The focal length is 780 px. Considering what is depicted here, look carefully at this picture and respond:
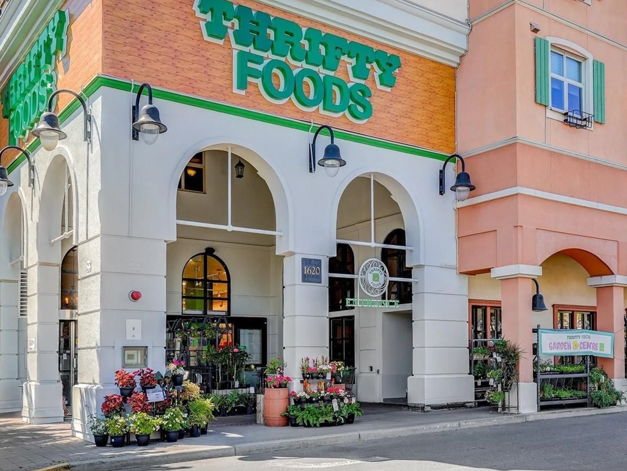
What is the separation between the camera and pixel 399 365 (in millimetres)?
19849

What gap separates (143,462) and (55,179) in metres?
7.06

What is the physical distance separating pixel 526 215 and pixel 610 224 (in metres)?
3.19

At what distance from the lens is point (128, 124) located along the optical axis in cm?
1298

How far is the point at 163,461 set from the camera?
433 inches

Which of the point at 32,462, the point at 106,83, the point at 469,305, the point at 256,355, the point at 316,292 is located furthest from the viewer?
the point at 256,355

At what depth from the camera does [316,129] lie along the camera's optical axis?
15.4 m

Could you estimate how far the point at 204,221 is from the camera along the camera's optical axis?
20046 mm

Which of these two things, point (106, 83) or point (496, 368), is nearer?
point (106, 83)

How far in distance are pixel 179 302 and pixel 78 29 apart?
26.5ft

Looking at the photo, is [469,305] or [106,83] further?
[469,305]

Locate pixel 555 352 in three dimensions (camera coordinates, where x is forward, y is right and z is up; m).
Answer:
(16.74, 5.15, -2.49)

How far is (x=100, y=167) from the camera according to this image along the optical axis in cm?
1270

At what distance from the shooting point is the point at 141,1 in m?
13.2

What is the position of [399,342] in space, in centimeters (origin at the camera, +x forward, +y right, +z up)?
(1995, 218, -272)

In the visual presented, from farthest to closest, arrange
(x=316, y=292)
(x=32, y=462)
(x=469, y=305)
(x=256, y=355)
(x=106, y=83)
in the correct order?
1. (x=256, y=355)
2. (x=469, y=305)
3. (x=316, y=292)
4. (x=106, y=83)
5. (x=32, y=462)

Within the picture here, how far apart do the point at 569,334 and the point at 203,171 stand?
9911mm

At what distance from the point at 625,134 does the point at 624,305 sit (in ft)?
13.9

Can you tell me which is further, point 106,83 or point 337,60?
point 337,60

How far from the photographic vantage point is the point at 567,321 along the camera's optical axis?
21.2 meters

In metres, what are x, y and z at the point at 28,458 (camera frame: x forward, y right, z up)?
(11.00, -4.01, -3.13)

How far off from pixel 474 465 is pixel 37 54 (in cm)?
1165

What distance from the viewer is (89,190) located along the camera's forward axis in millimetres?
13129
